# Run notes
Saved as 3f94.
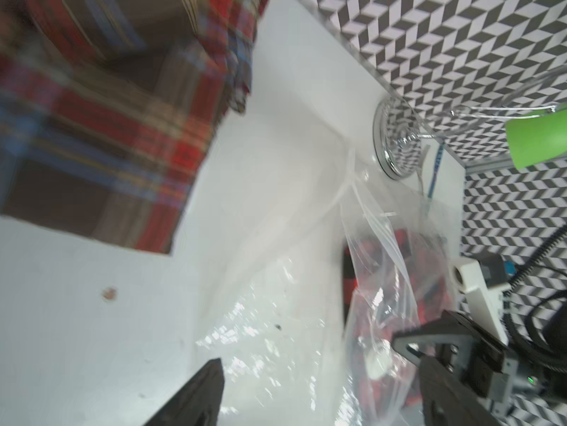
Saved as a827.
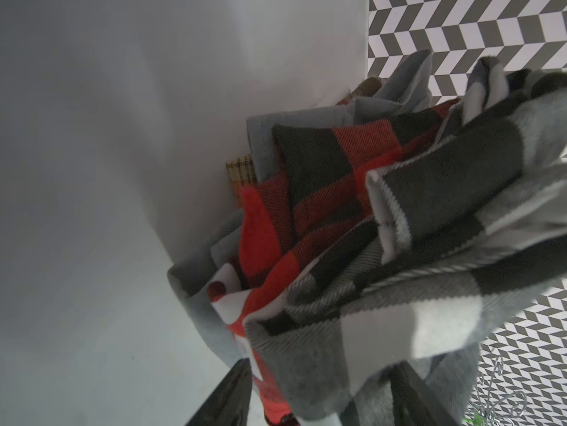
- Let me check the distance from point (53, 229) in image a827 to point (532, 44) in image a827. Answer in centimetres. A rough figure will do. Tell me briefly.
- The distance is about 43 centimetres.
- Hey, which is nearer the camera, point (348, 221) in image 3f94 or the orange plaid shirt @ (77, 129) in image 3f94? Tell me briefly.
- The orange plaid shirt @ (77, 129) in image 3f94 is closer to the camera.
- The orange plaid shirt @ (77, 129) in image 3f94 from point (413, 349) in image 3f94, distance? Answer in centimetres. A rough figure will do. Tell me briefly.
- The distance is about 37 centimetres.
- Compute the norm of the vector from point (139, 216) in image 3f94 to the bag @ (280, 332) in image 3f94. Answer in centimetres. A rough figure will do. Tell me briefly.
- About 22 centimetres.
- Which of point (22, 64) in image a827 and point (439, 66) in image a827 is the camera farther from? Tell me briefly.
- Point (439, 66) in image a827 is more distant.
